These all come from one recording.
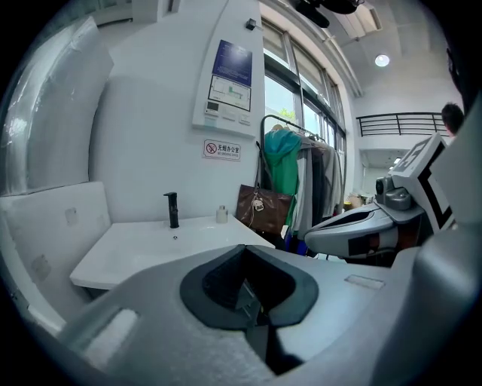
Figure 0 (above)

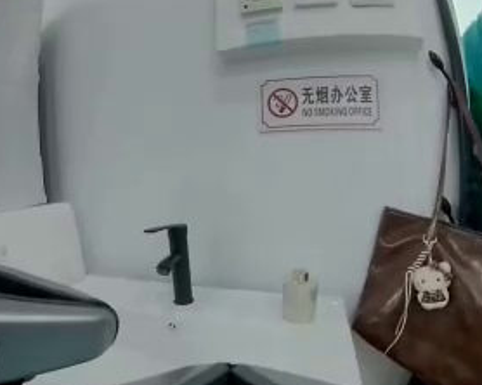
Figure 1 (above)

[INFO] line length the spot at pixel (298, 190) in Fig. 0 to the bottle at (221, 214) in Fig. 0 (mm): 502
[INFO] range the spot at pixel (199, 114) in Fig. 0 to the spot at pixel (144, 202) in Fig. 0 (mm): 567
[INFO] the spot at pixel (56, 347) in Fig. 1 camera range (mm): 80
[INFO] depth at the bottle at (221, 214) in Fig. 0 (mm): 603
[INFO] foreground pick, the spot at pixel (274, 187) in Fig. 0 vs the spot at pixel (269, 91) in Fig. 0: spot at pixel (274, 187) in Fig. 0
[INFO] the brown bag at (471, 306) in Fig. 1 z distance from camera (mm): 314
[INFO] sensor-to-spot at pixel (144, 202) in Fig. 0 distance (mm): 495
